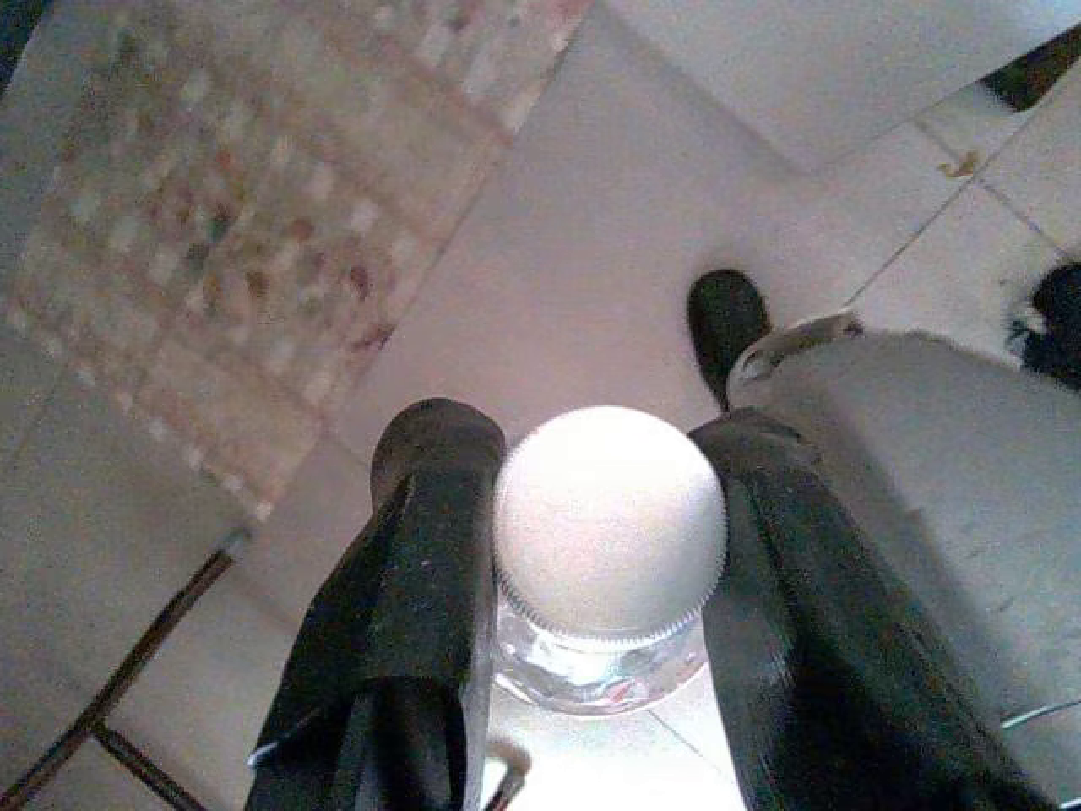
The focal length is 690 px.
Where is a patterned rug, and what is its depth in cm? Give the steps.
Pixel: (276, 161)
Edges: (107, 59), (431, 264)
Span in the image = √((431 - 107)² + (264 - 59)²) = 383 px
Real span ≈ 38.5 cm
Distance = focal length · real span / span in the image = 690 · 38.5 / 383 = 69.4 cm
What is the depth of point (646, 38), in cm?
57.7
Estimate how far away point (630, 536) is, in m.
0.080
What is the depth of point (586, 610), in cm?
7.8
